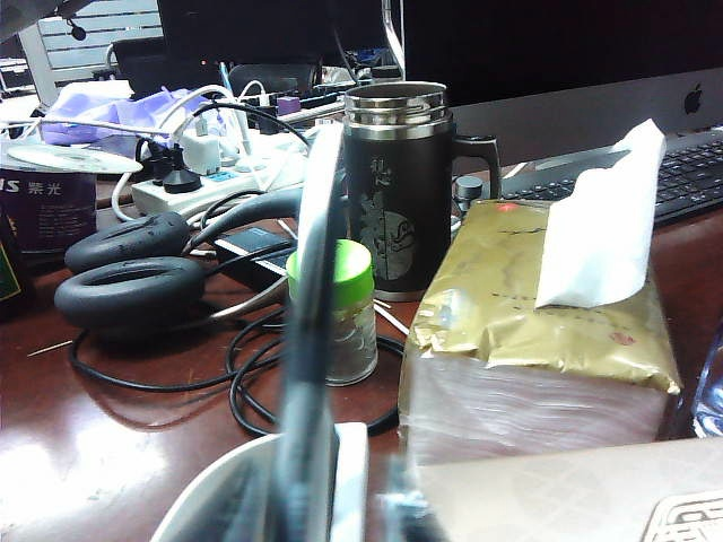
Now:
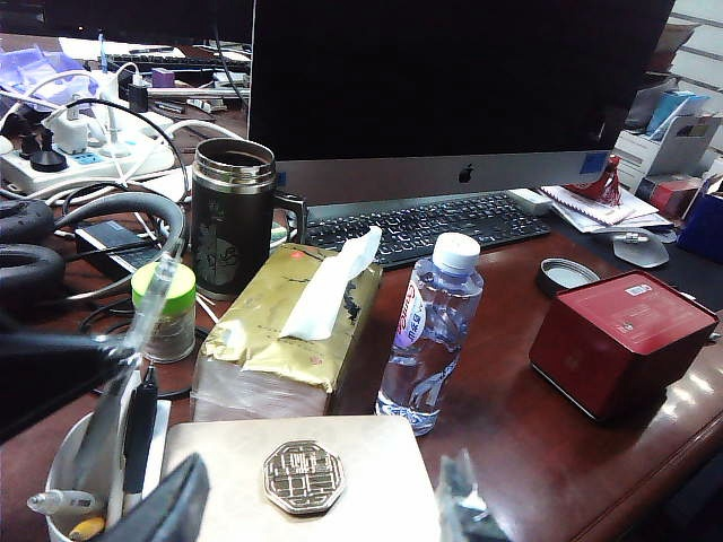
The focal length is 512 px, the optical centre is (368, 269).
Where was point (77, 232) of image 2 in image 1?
[216, 243]
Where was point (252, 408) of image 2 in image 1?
[510, 438]
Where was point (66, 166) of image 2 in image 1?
[200, 185]
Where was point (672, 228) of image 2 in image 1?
out of view
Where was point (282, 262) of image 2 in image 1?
[490, 217]
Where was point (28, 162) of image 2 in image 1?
[162, 187]
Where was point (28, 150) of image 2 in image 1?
[160, 175]
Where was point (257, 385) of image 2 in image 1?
[515, 394]
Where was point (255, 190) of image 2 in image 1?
[428, 130]
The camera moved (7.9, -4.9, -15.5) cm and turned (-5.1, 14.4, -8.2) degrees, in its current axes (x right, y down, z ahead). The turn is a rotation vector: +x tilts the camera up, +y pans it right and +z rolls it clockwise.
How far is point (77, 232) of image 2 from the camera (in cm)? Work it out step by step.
Same point in image 1: (216, 243)
Lens distortion: small
With the camera's turn undone = (216, 243) rotated by (5.1, -14.4, 8.2) degrees = (69, 157)
Parallax in y = 157 - 232 = -75 px
Pixels from centre = 157 - 269 = -112 px
Depth = (focal length · move down - pixels from centre · move ahead) / parallax = (512 · (-4.9) - (-112) · (-15.5)) / (-75) = (-2508.8 - 1736) / (-75) = -4244.8 / (-75) = 56.6 cm
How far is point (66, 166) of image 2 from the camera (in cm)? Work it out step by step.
Same point in image 1: (200, 185)
Lens distortion: small
With the camera's turn undone = (200, 185) rotated by (5.1, -14.4, 8.2) degrees = (56, 87)
Parallax in y = 87 - 166 = -79 px
Pixels from centre = 87 - 269 = -182 px
Depth = (focal length · move down - pixels from centre · move ahead) / parallax = (512 · (-4.9) - (-182) · (-15.5)) / (-79) = (-2508.8 - 2821) / (-79) = -5329.8 / (-79) = 67.5 cm
